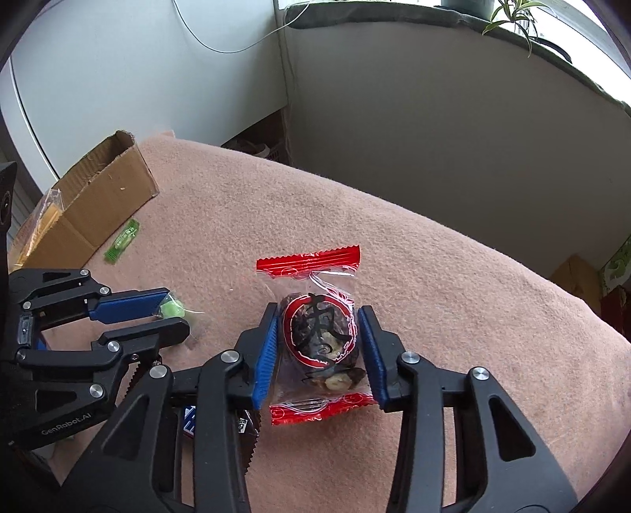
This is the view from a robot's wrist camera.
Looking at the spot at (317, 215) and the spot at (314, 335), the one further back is the spot at (317, 215).
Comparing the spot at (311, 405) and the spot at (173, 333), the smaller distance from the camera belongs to the spot at (311, 405).
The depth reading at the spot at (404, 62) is 14.8 inches.
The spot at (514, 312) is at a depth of 4.5 inches.
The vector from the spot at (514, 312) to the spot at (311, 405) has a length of 5.3 inches.
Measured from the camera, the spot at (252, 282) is 5.7 inches away.
